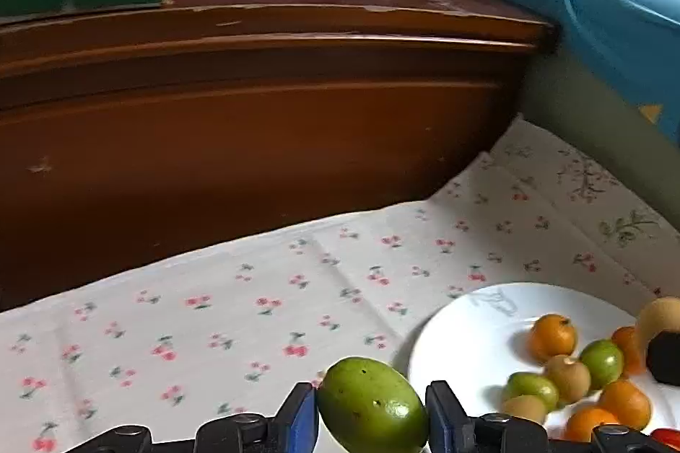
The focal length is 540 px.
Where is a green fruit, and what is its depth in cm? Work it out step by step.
Location: (368, 406)
Opposite edges: (337, 440), (408, 383)
Apparent size = √((408 - 337)² + (440 - 383)²) = 91 px
True size ≈ 2.5 cm
Distance from the camera = focal length · true size / apparent size = 540 · 2.5 / 91 = 14.8 cm
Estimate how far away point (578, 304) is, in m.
0.370
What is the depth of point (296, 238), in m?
0.386
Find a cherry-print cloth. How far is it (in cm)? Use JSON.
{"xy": [184, 341], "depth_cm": 29.8}
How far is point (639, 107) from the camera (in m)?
0.351
